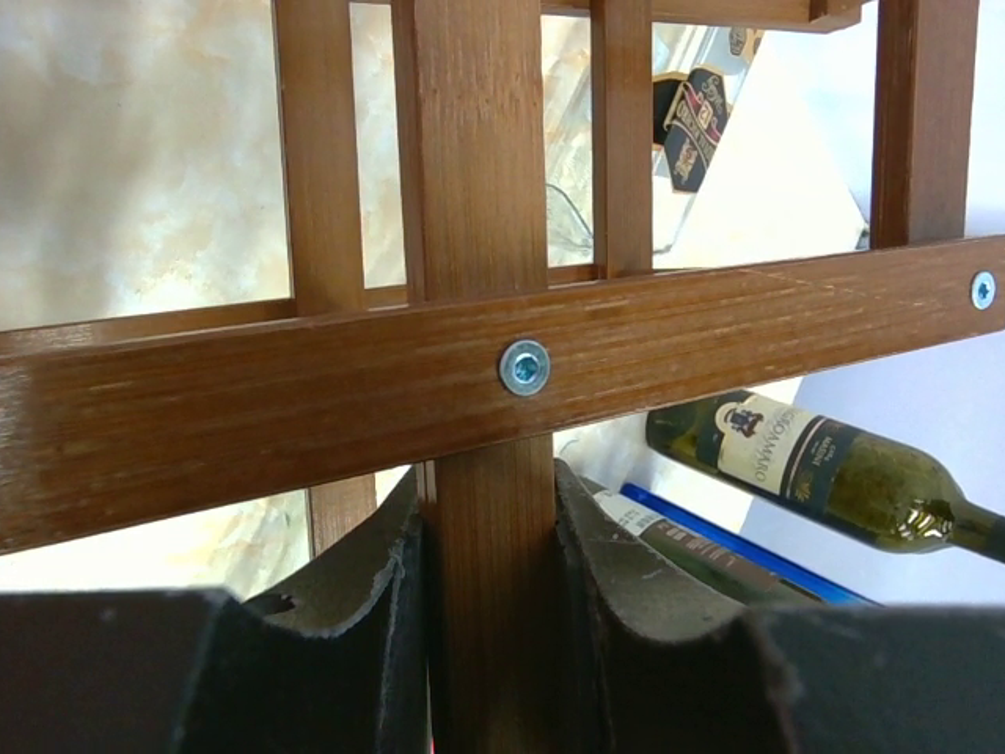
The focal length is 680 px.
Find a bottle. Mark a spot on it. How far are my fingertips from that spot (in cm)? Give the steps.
Where the fingertips would meet: pixel (493, 465), depth ≈ 14.9 cm
Bottle: pixel (836, 472), depth ≈ 45.5 cm
Ahead = object depth - fingertip depth = 45.5 - 14.9 = 30.6 cm
Right of the fingertips ≈ 23.1 cm
Down from the fingertips ≈ 4.5 cm
Distance = sqrt(ahead^2 + right^2 + down^2) = sqrt(30.6^2 + 23.1^2 + 4.5^2) = 38.6 cm
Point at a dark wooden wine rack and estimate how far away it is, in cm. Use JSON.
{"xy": [8, 443], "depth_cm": 7.3}
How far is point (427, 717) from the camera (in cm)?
10.6
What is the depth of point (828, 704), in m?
0.032
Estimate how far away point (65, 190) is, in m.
0.224
